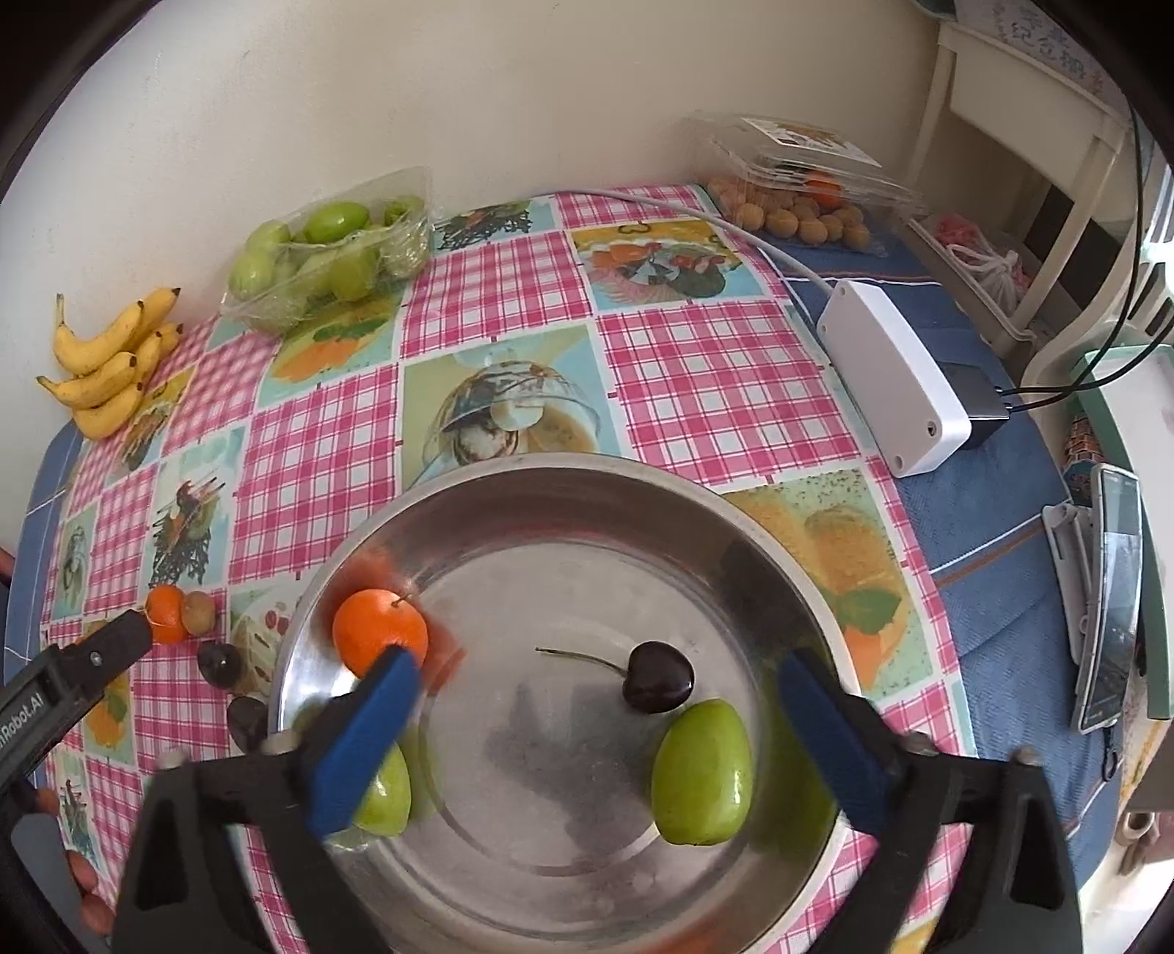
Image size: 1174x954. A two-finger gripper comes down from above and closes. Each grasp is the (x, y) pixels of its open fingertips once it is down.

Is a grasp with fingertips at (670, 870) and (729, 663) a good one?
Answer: Yes

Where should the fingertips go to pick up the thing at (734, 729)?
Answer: [[618, 754], [759, 717]]

